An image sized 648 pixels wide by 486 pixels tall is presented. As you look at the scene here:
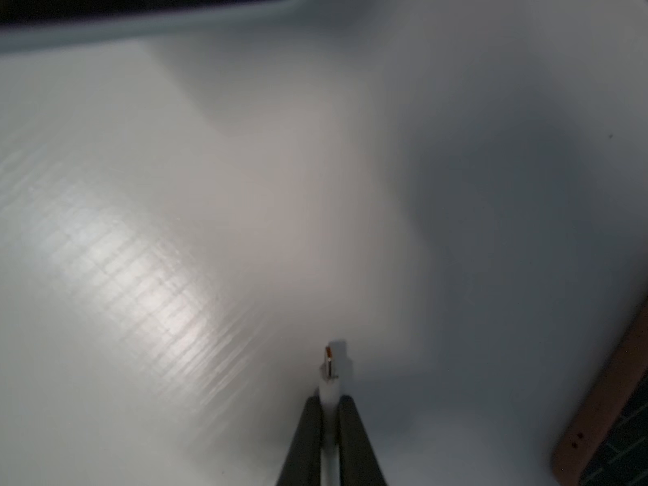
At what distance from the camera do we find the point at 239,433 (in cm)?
9.2

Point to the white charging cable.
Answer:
(329, 389)

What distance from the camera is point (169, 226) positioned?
0.079m

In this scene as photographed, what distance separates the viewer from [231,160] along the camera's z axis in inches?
3.11

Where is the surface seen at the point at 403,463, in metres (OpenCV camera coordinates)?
(0.031, 0.080, 0.104)

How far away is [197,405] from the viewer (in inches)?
3.47

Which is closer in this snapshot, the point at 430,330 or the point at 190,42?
the point at 190,42

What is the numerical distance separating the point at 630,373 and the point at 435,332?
0.083 meters

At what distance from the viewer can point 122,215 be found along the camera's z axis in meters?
0.076

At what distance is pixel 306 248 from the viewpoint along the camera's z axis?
0.287ft

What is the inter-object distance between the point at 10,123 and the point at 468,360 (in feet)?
0.516

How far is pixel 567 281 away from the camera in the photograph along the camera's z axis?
108mm

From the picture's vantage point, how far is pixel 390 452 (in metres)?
0.103

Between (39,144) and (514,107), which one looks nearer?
(39,144)

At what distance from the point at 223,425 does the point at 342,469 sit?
0.049 m

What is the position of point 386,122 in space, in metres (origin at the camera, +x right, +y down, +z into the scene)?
(0.020, -0.035, 0.087)

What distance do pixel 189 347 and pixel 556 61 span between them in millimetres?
153
